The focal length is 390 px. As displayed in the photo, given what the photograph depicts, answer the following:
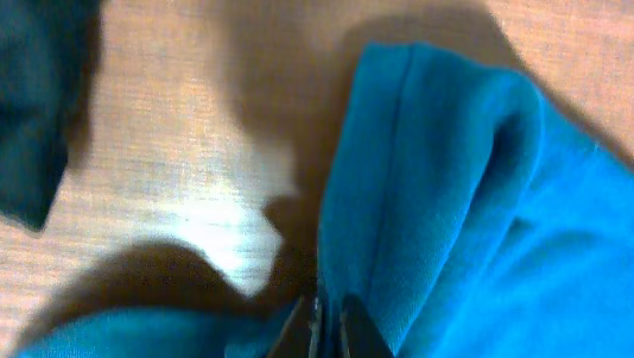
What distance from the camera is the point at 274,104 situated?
16.1cm

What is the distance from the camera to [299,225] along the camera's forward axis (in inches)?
6.84

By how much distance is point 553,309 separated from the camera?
190 mm

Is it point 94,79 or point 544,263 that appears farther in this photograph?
point 544,263

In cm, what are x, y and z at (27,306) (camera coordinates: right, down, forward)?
(-12.7, 5.6, 17.0)

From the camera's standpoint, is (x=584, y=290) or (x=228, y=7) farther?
(x=584, y=290)

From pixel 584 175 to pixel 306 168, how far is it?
5.01 inches

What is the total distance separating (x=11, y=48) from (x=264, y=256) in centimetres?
11.8

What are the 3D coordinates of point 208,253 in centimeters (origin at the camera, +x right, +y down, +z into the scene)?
(-4.8, 3.3, 17.2)

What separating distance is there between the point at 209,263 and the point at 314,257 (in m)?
0.047

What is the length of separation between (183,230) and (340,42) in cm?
10.4

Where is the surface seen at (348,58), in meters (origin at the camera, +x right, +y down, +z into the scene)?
(0.013, -0.050, 0.160)

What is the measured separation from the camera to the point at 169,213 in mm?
166

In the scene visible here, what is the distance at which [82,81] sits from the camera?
0.496 ft

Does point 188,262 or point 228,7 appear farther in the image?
point 188,262

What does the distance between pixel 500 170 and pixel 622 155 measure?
75 millimetres

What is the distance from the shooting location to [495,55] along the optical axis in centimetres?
16.6

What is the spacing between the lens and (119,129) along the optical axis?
15.7 cm

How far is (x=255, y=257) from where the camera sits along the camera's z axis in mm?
175

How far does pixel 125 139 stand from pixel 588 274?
0.740ft

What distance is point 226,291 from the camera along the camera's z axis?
177 mm
